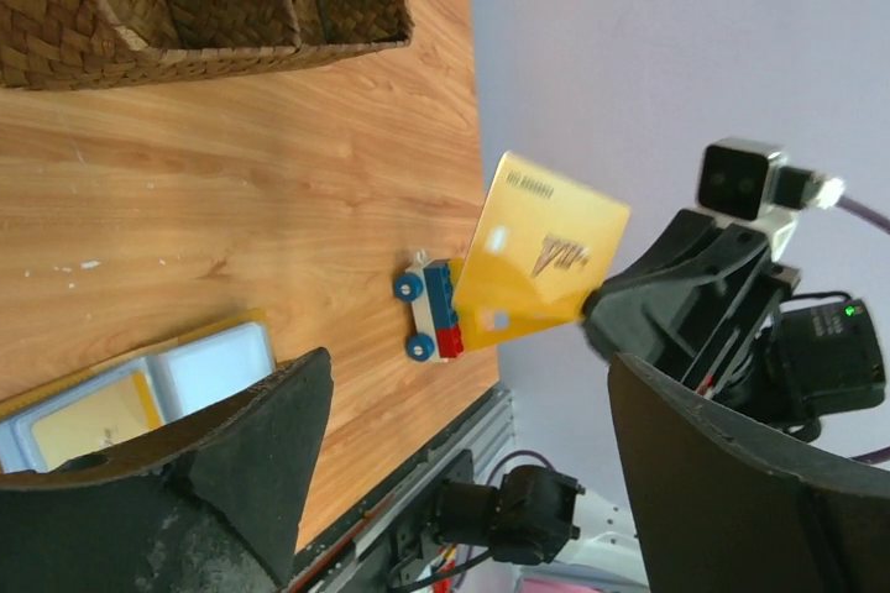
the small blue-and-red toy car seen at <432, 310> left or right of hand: left
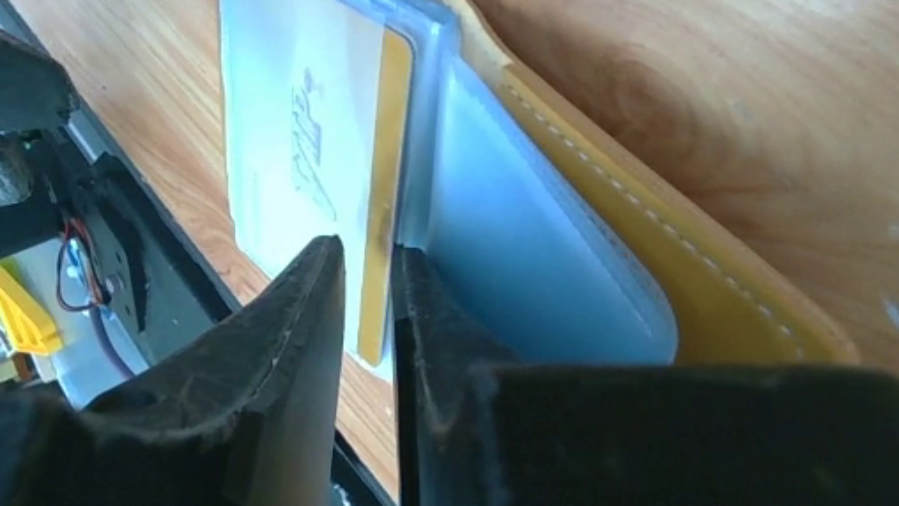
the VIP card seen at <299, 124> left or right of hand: left
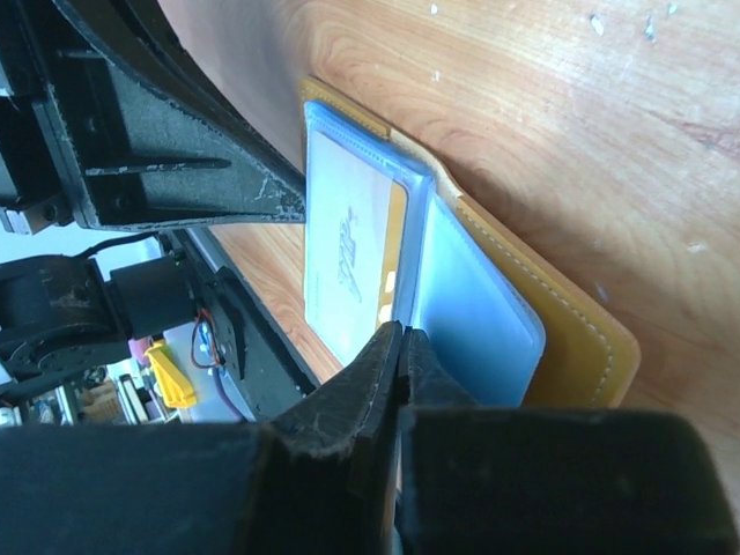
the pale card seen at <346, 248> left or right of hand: left
